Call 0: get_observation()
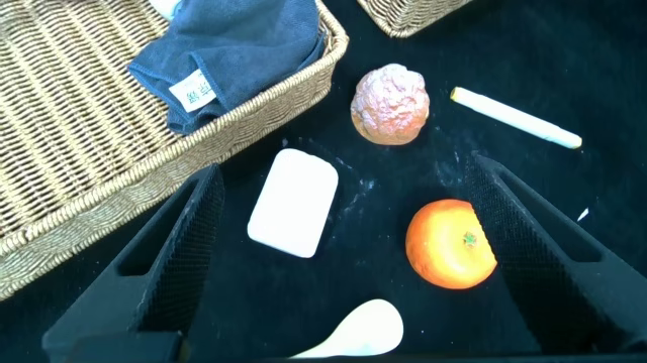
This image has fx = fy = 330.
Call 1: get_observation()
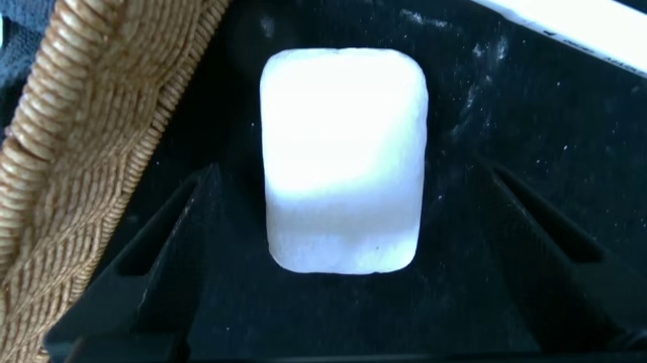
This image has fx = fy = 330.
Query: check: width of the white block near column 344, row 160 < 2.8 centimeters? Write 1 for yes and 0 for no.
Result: 0
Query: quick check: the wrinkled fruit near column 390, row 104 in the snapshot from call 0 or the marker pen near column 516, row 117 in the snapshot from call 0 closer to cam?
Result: The wrinkled fruit.
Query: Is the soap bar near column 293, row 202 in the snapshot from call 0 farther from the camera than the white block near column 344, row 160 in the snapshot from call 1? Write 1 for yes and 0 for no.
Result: 1
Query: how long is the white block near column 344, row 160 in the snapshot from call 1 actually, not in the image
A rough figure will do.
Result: 8 centimeters.
